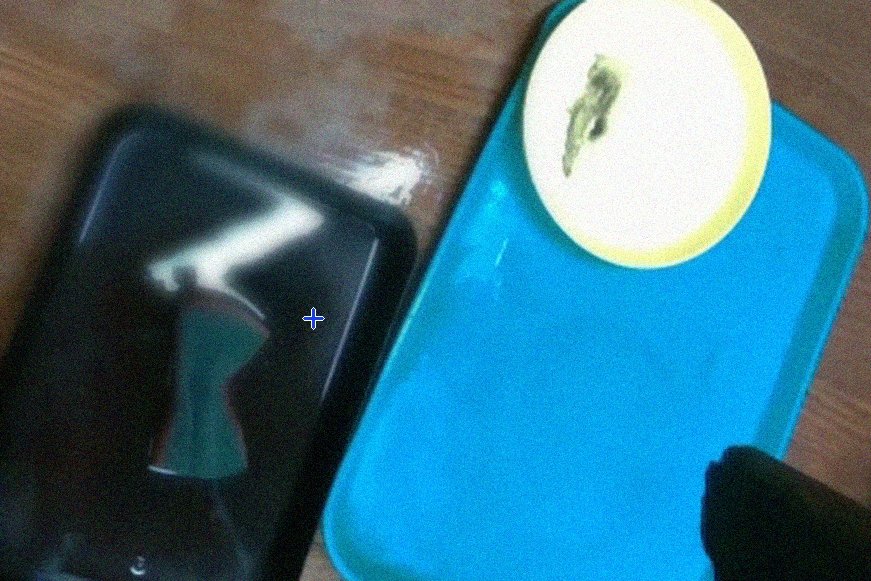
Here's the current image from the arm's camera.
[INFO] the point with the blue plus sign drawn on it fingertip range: 34.5 cm
